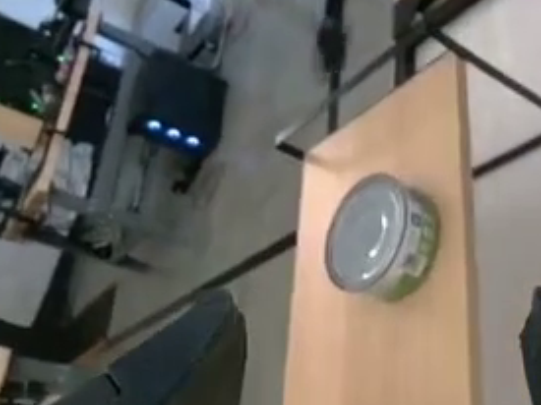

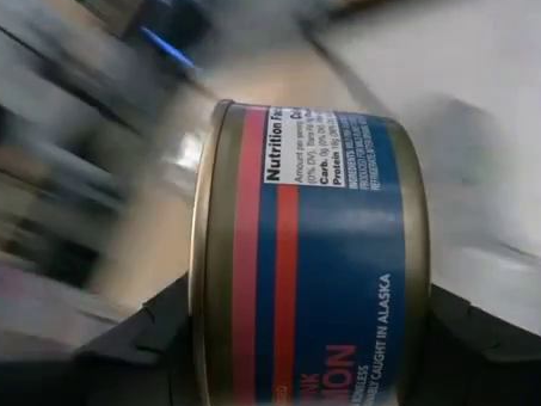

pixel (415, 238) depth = 0.08 m
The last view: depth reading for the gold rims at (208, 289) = 0.07 m
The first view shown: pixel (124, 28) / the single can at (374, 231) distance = 4.08 m
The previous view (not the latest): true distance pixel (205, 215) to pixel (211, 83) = 0.88 m
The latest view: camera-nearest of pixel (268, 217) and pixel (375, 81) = pixel (268, 217)
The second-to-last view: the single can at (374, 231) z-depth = 0.43 m
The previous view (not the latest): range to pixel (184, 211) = 3.88 m
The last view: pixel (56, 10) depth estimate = 2.68 m
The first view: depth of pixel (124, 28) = 4.21 m
